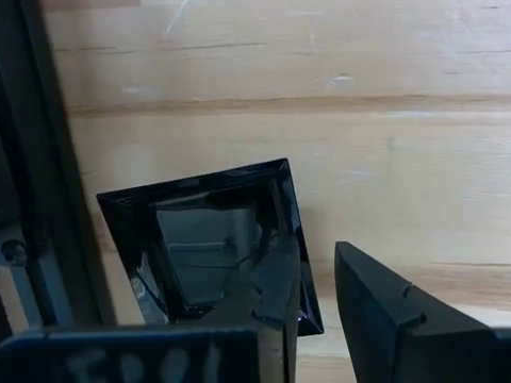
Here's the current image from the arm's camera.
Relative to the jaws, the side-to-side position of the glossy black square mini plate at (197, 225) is 40 mm to the left.
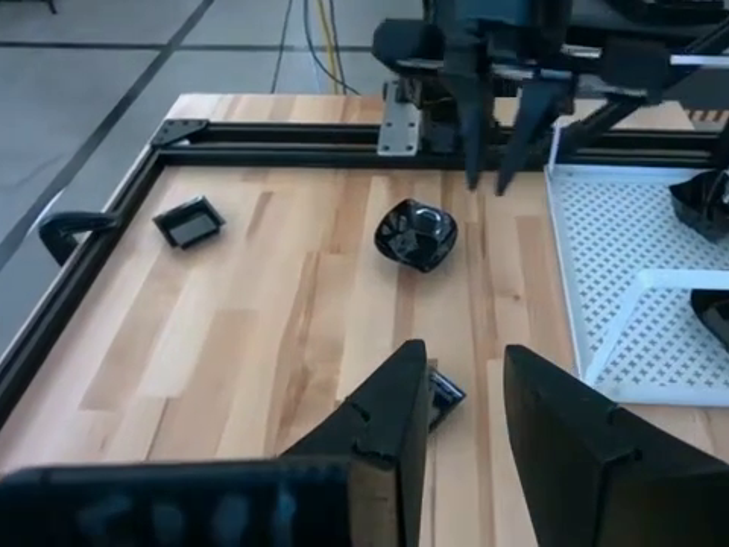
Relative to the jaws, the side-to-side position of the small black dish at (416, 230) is 22 mm to the left.
